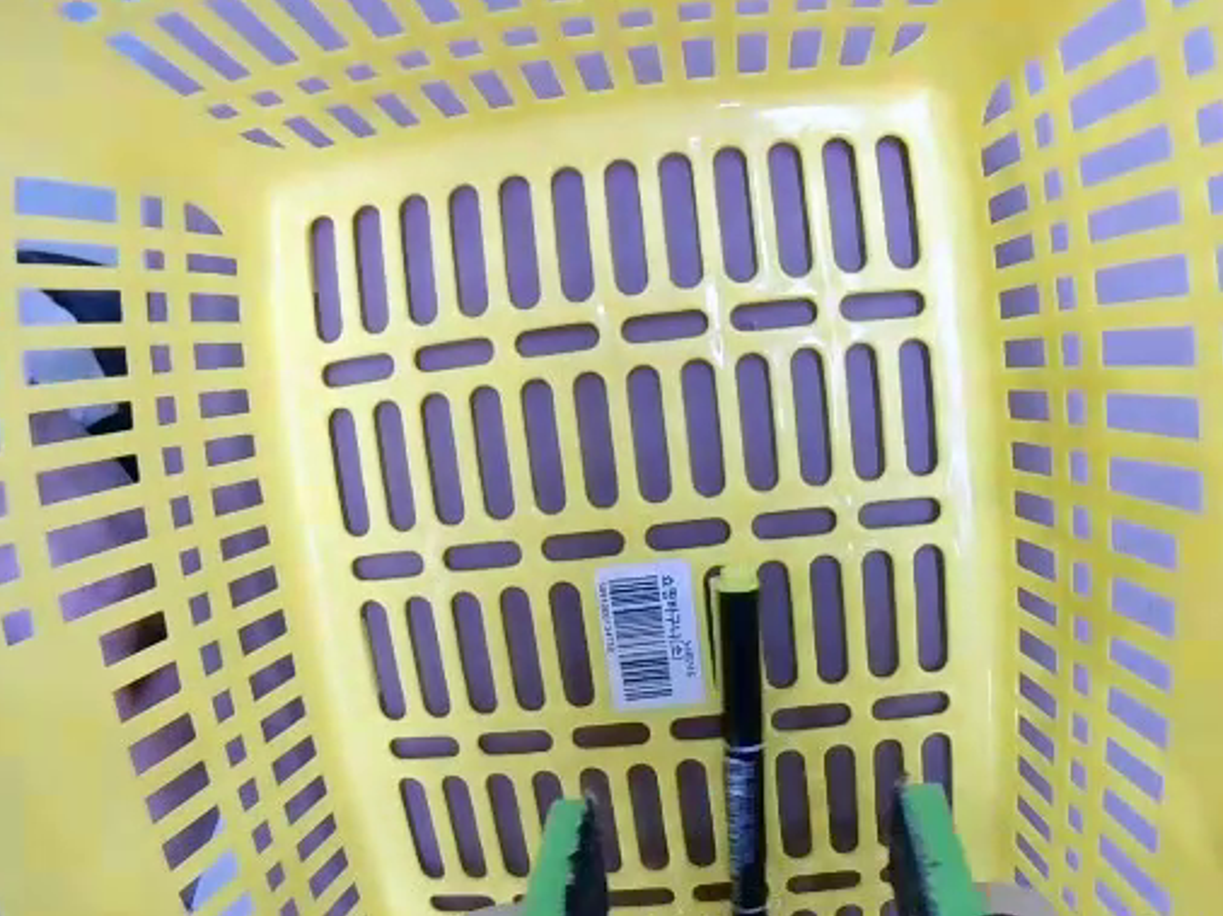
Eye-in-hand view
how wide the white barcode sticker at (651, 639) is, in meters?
0.025 m
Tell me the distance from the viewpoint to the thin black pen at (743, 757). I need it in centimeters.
22.2 cm
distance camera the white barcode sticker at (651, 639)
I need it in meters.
0.229 m
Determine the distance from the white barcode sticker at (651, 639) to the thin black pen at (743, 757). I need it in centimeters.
3.9 cm
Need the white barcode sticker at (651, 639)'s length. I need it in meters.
0.039 m
